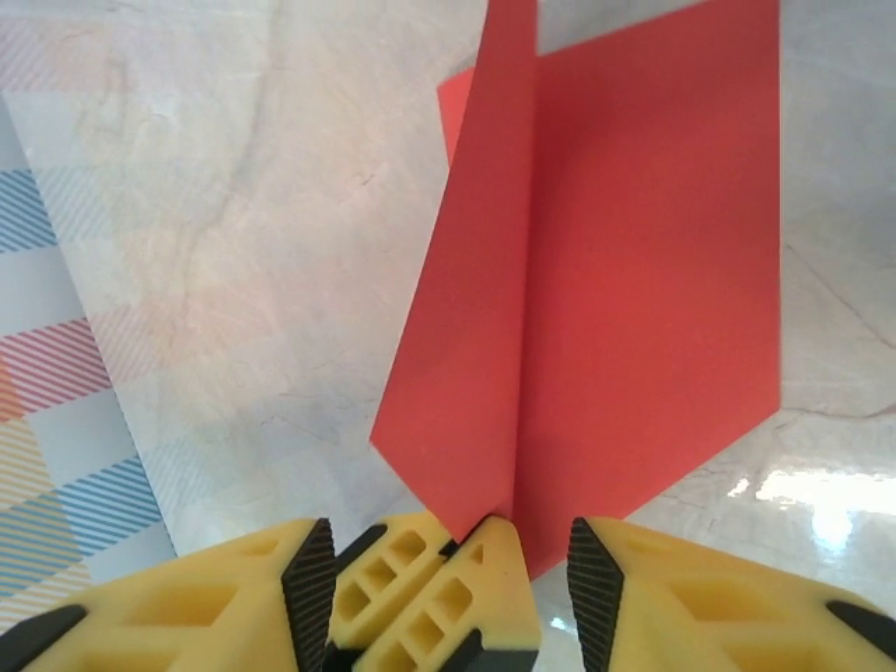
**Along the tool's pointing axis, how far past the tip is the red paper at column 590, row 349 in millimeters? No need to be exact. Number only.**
78

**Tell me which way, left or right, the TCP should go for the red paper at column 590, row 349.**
right

